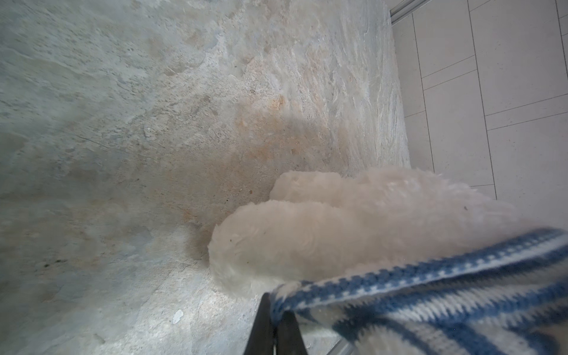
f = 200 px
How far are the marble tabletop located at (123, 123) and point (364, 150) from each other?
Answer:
Roughly 39.1 centimeters
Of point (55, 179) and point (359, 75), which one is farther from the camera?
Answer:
Point (359, 75)
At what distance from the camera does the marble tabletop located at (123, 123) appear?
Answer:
Roughly 14.4 centimeters
